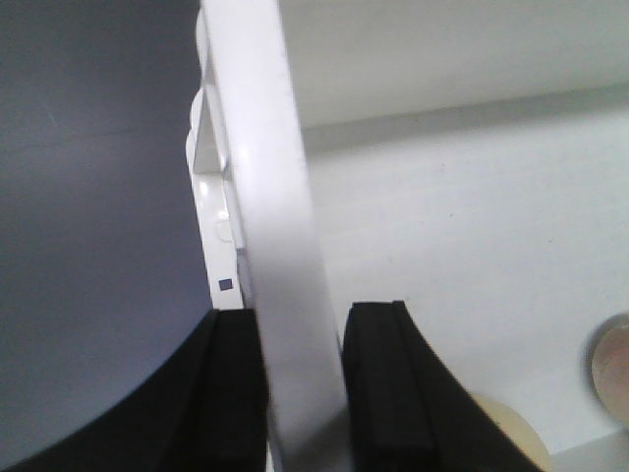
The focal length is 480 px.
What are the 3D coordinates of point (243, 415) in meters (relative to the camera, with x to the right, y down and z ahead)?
(-0.009, 0.032, 0.078)

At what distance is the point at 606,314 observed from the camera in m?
0.37

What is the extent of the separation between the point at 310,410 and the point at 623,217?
38.7cm

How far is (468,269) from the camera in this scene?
344mm

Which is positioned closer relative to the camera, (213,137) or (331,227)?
(213,137)

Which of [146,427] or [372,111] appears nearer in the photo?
[146,427]

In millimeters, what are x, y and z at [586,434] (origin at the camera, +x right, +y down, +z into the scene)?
(206, 158, 355)

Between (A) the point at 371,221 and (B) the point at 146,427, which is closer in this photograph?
(B) the point at 146,427

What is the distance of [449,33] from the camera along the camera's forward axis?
0.631 feet

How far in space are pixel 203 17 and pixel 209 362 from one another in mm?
63

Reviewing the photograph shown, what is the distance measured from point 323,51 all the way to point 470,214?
21.2 centimetres

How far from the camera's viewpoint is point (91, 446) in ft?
0.21

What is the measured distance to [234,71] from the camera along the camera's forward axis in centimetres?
9.0

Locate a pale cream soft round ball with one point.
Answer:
(505, 427)

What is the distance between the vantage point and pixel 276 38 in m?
0.09

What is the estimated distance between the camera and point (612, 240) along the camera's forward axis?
37.7 centimetres

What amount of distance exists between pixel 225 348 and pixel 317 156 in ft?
0.79

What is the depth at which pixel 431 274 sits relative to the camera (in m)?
0.34
